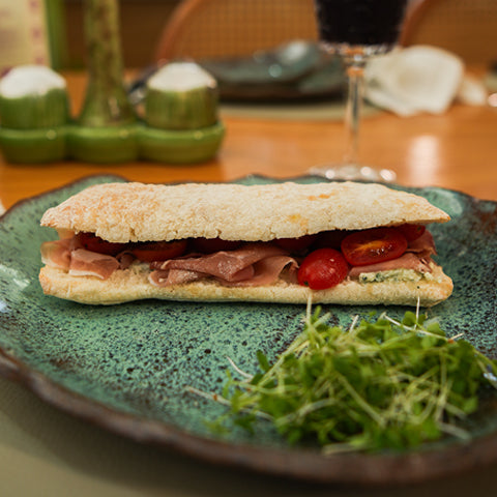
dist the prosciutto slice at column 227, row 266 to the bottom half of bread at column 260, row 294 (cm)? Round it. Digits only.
2
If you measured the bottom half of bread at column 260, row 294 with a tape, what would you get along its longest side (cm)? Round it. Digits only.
21
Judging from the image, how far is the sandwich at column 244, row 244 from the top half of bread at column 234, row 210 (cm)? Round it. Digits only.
2
